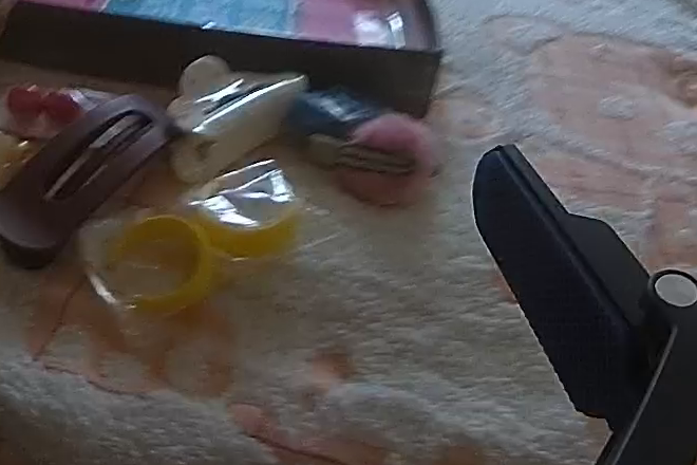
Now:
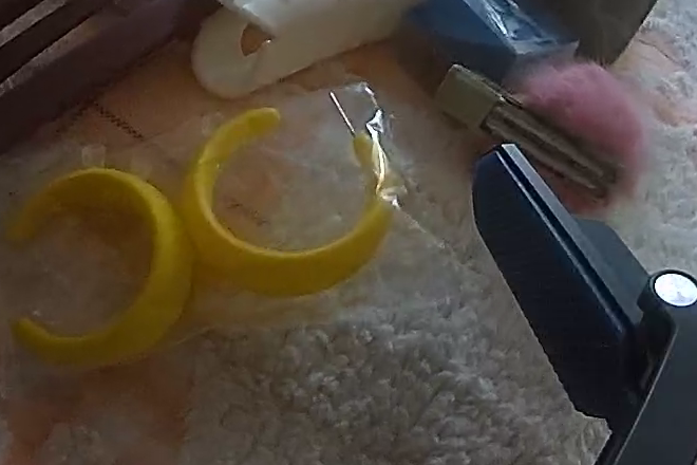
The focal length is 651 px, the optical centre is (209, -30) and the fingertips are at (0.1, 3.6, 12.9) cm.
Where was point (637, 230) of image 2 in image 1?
[448, 193]
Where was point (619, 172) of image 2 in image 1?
[418, 162]
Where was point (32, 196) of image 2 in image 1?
[120, 237]
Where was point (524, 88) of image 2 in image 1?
[353, 136]
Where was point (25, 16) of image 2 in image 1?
[75, 162]
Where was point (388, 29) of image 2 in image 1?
[275, 129]
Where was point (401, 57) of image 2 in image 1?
[285, 141]
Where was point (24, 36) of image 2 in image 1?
[79, 170]
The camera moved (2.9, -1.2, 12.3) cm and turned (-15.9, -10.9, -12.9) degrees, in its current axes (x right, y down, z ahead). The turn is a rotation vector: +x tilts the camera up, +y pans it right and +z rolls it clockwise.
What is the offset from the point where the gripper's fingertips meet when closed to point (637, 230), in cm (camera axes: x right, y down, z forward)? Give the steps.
In image 1: (448, 193)
Lens distortion: too large to triangulate
Depth by eye ≈ 12.7 cm
Right of the camera ≈ 10.7 cm
Down from the camera ≈ 6.5 cm
From the fingertips = (right, down, depth) − fingertips = (10.7, 6.5, 12.7) − (0.1, 3.6, 12.9) = (10.6, 2.9, -0.2) cm
Between the fingers? no
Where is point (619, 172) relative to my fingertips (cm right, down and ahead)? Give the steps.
In image 1: (418, 162)
Lens distortion: too large to triangulate
Depth by eye ≈ 11.0 cm
Right of the camera ≈ 8.5 cm
Down from the camera ≈ 4.2 cm
From the fingertips = (right, down, depth) − fingertips = (8.5, 4.2, 11.0) − (0.1, 3.6, 12.9) = (8.4, 0.6, -1.9) cm
Between the fingers? no
